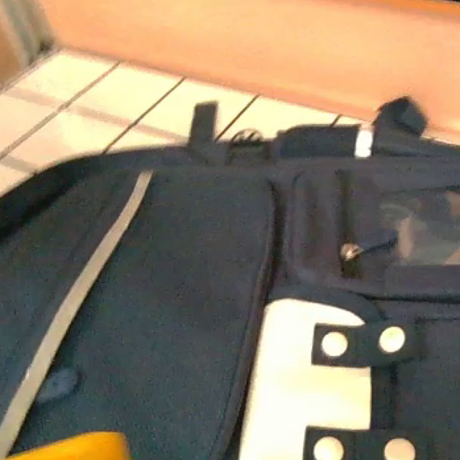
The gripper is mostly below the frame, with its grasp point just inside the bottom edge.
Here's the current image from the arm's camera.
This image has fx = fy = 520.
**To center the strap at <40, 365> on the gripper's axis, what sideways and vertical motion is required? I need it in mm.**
Move the gripper 131 mm to the left and 94 mm down.

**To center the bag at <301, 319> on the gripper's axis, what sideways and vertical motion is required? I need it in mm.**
The sideways and vertical offset from the gripper's axis to the bag at <301, 319> is 5 mm to the right and 88 mm down.

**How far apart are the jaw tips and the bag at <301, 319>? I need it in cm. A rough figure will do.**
Close to 21 cm.

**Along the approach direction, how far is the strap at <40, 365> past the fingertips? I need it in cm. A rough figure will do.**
That'd be 15 cm.

